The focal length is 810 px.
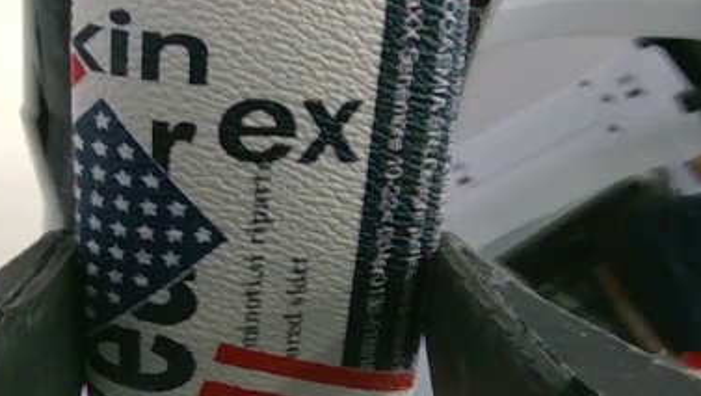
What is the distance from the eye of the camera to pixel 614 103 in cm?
47.0

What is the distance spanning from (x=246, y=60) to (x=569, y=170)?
1.265ft

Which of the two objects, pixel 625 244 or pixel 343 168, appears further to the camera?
pixel 625 244

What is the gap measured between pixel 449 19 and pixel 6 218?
17.38 inches

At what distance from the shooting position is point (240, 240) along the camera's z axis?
0.12 m

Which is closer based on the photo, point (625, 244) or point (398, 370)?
point (398, 370)

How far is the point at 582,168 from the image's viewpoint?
469 mm

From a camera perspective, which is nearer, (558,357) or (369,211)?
(558,357)

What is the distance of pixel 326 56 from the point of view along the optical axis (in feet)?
0.36

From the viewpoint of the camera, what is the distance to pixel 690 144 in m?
0.45

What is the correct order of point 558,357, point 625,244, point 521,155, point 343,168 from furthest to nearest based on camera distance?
point 625,244 > point 521,155 > point 343,168 > point 558,357

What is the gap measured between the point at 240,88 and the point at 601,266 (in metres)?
1.97

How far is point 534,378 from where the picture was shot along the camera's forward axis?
0.09m

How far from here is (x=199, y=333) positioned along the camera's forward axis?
0.405ft

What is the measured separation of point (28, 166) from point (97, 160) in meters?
0.45

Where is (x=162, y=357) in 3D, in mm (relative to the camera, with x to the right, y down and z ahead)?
(-29, 25, 124)

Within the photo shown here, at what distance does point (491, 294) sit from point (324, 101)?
0.04 meters

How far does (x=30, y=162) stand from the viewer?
53.1 centimetres

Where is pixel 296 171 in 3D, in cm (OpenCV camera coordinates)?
(-0.8, -0.4, 11.6)

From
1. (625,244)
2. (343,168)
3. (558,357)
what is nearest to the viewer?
(558,357)

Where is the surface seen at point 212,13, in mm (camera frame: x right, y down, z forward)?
(-19, -25, 108)

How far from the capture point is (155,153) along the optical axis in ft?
0.37
